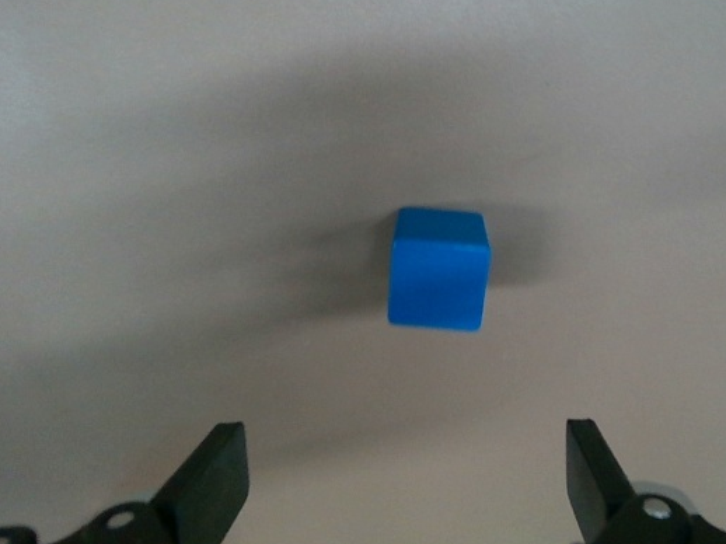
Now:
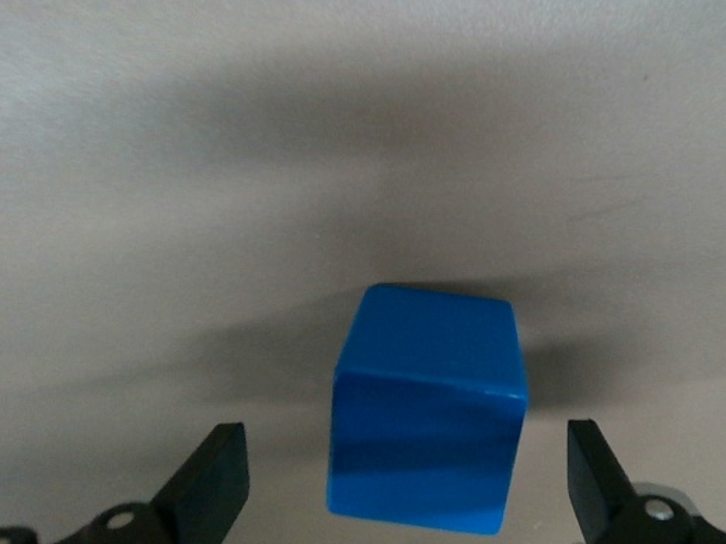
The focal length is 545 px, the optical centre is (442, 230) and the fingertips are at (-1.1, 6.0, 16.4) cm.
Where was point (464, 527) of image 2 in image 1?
[460, 327]
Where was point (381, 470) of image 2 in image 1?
[417, 294]
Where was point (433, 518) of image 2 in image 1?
[443, 321]
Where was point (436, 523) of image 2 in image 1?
[445, 325]
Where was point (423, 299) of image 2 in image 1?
[432, 213]
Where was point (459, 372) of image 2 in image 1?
[455, 242]
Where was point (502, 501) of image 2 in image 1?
[480, 310]
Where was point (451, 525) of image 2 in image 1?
[454, 325]
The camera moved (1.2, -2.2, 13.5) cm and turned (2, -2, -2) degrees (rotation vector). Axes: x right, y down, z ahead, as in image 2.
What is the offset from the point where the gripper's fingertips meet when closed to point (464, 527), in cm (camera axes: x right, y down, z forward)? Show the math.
In image 1: (460, 327)
Lens distortion: small
With the camera's turn undone = (460, 327) rotated by (-2, 2, 2) degrees = (476, 348)
Parallax in y = 348 − 527 = -179 px
Pixels from centre = 348 − 230 = 118 px
Depth = (focal length × move down − pixels from centre × move ahead) / parallax = (545 × (-2.2) − 118 × 13.5) / (-179) = (-1199 − 1593) / (-179) = -2792 / (-179) = 15.6 cm
Right of the camera = (x − centre x) × depth / focal length = (464 − 442) × 15.6 / 545 = 0.6 cm
Down from the camera = (y − centre y) × depth / focal length = (527 − 230) × 15.6 / 545 = 8.5 cm
Offset = (right, down, depth) − fingertips = (0.6, 8.5, 15.6) − (-1.1, 6.0, 16.4) = (1.7, 2.5, -0.8) cm
If I closed now, would that point be between the fingertips? no
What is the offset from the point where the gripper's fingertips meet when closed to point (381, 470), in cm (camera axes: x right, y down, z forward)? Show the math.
In image 1: (417, 294)
Lens distortion: small
With the camera's turn undone = (417, 294) rotated by (-2, 2, 2) degrees = (433, 313)
Parallax in y = 313 − 470 = -157 px
Pixels from centre = 313 − 230 = 83 px
Depth = (focal length × move down − pixels from centre × move ahead) / parallax = (545 × (-2.2) − 83 × 13.5) / (-157) = (-1199 − 1120.5) / (-157) = -2319.5 / (-157) = 14.8 cm
Right of the camera = (x − centre x) × depth / focal length = (381 − 442) × 14.8 / 545 = -1.7 cm
Down from the camera = (y − centre y) × depth / focal length = (470 − 230) × 14.8 / 545 = 6.5 cm
Offset = (right, down, depth) − fingertips = (-1.7, 6.5, 14.8) − (-1.1, 6.0, 16.4) = (-0.6, 0.5, -1.6) cm
If I closed now, would that point be between the fingertips? yes
